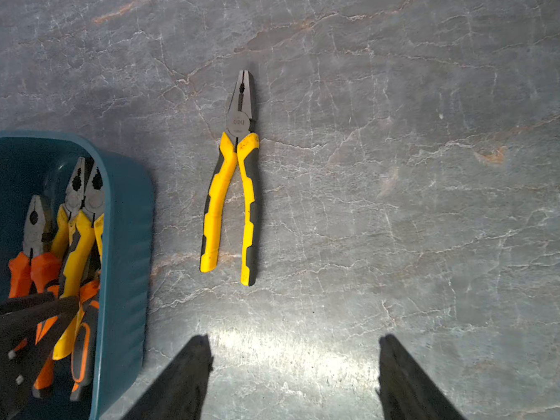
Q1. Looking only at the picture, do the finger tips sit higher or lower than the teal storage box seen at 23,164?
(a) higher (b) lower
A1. b

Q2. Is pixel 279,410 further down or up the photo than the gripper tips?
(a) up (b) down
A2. b

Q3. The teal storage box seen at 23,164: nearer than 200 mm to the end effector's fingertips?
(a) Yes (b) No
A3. b

